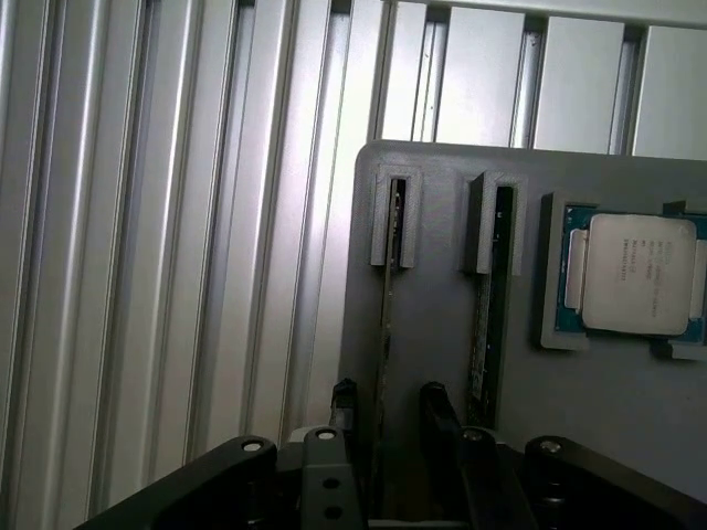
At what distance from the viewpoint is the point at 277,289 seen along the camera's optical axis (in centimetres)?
18.2

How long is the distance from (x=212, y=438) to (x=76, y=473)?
62mm

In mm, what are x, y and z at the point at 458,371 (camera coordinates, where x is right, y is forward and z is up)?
(41, 169, -39)

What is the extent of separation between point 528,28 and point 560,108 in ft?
0.120

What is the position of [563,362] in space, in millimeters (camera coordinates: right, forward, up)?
(82, 168, -36)

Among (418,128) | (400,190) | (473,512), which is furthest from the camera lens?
(418,128)

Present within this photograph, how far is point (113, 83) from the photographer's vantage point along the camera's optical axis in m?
0.184

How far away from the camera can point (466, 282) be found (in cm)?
16.9

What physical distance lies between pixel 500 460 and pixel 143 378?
0.152 meters

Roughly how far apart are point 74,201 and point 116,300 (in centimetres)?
4.6

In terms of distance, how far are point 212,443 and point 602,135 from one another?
0.205 meters

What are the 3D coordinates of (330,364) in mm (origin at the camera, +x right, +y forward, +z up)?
(-9, 181, -39)

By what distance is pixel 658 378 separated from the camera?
0.545ft

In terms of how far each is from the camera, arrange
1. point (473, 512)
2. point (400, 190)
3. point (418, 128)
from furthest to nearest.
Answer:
point (418, 128) → point (400, 190) → point (473, 512)

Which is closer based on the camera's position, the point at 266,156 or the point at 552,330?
the point at 552,330

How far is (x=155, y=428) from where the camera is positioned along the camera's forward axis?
0.184 meters

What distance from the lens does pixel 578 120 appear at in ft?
0.571

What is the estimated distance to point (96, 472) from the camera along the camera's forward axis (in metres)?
0.186

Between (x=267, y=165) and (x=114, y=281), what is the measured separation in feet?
0.271

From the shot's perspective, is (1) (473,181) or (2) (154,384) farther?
(2) (154,384)

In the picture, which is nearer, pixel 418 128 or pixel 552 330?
pixel 552 330

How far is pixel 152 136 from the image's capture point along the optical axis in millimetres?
183

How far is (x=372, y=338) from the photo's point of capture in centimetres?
17.1
